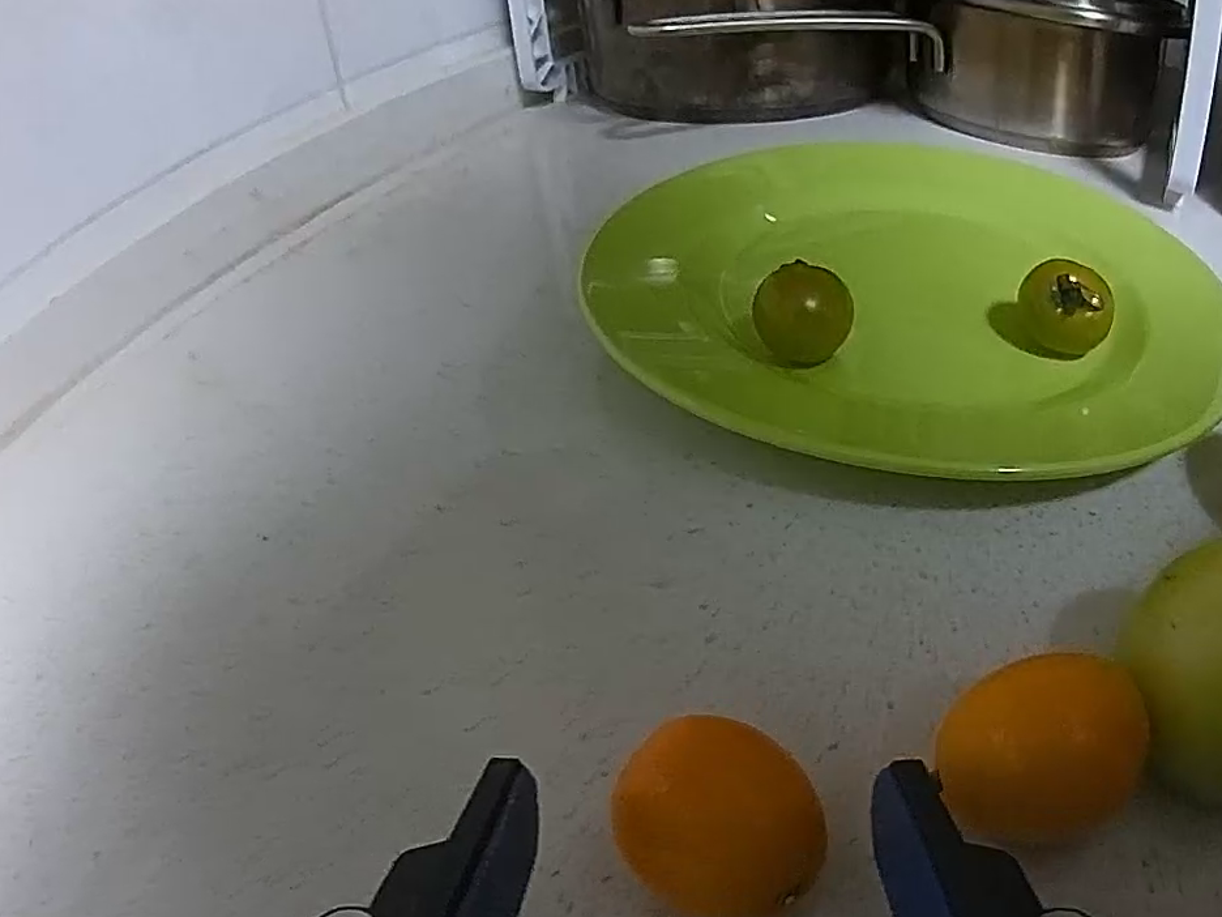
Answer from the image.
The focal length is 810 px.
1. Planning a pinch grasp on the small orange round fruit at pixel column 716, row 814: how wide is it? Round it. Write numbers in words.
three centimetres
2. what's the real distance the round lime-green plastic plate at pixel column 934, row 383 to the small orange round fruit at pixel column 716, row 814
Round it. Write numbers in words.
fifteen centimetres
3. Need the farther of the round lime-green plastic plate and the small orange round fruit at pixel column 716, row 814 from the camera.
the round lime-green plastic plate
